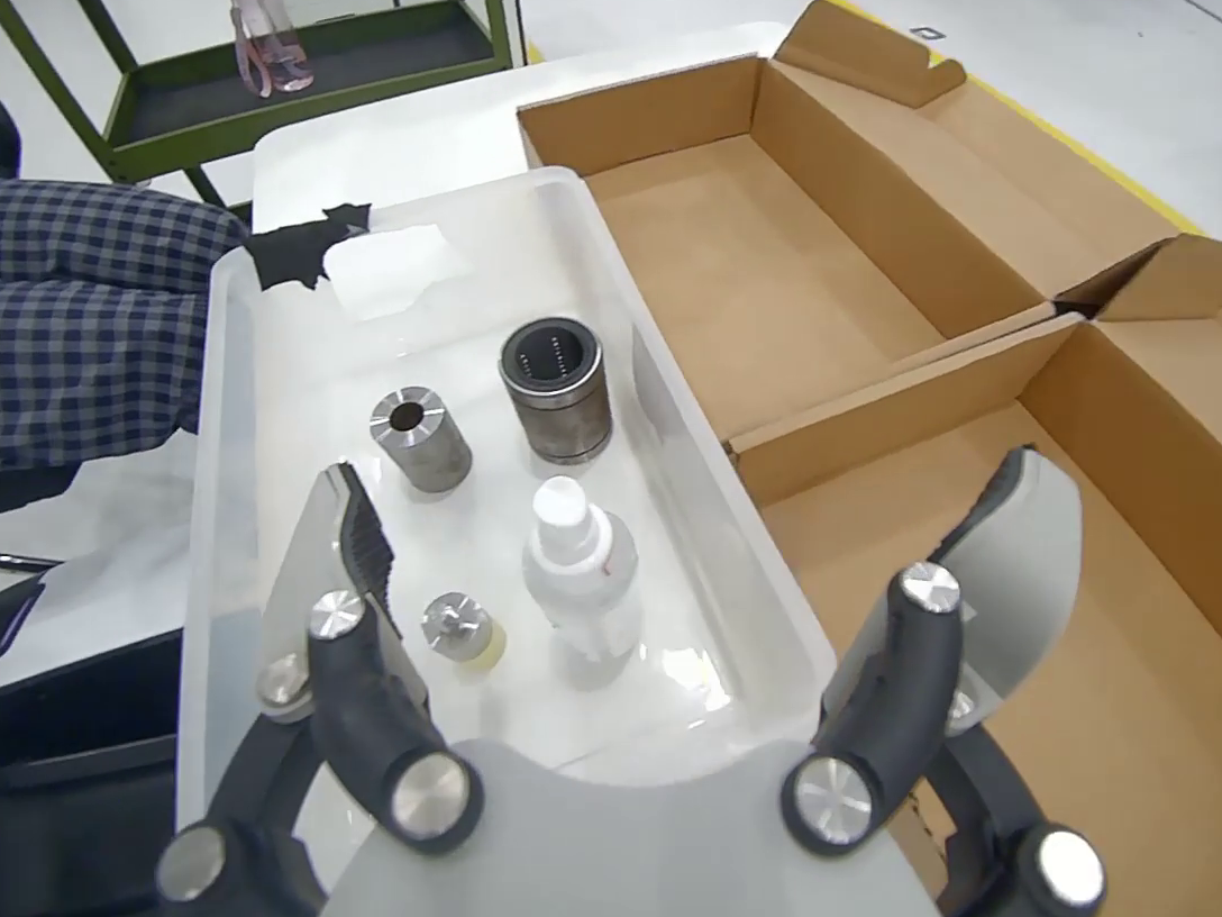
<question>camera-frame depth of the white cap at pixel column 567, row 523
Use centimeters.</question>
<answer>14.7 cm.</answer>
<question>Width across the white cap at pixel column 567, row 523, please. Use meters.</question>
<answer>0.020 m.</answer>
